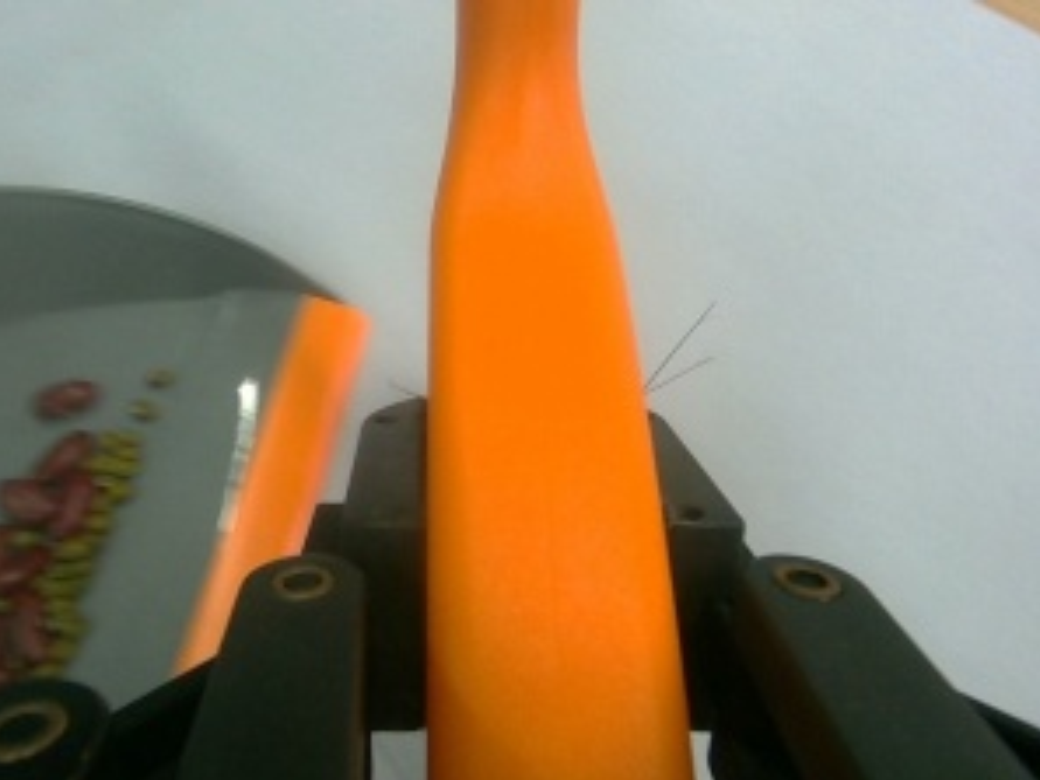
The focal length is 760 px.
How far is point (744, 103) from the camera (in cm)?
23.4
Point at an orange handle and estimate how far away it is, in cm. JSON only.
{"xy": [558, 711], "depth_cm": 6.6}
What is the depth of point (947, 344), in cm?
19.4
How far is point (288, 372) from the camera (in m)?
0.181
